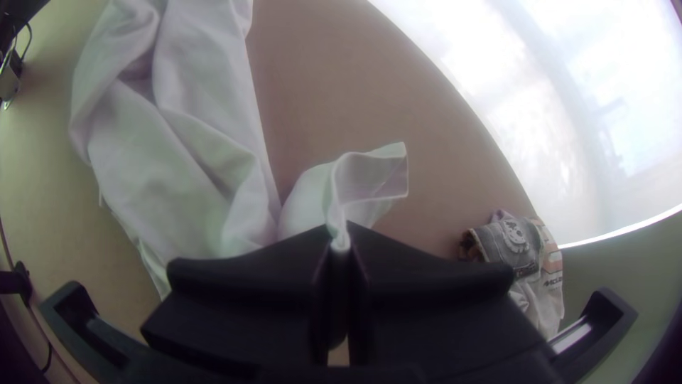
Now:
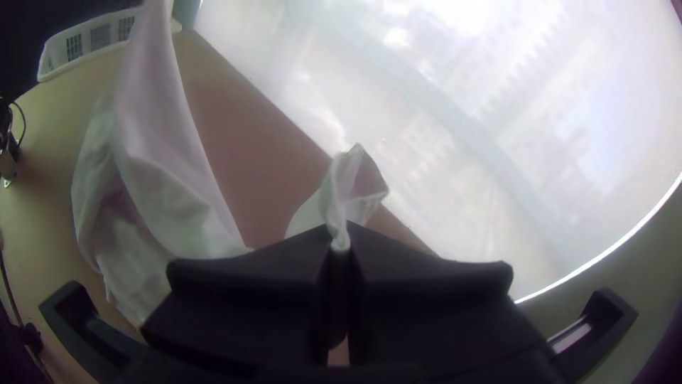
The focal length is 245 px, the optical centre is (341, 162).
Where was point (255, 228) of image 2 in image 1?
[319, 92]
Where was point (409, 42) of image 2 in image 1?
out of view
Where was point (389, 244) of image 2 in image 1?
on the gripper
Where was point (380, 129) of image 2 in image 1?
[452, 20]
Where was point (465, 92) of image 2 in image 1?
out of view
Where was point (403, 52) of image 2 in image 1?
out of view
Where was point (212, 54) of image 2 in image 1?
out of view
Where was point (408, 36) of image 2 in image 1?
out of view
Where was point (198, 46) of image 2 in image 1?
out of view
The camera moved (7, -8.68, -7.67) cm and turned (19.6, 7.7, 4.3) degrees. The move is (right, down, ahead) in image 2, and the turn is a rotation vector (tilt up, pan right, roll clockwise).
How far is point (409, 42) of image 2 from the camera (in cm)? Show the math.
Same point in image 1: out of view, so can't triangulate
Depth by eye: about 54.2 cm
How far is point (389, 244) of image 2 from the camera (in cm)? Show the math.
Same point in image 1: it moves with the camera, so can't triangulate
Depth by eye: about 6.6 cm
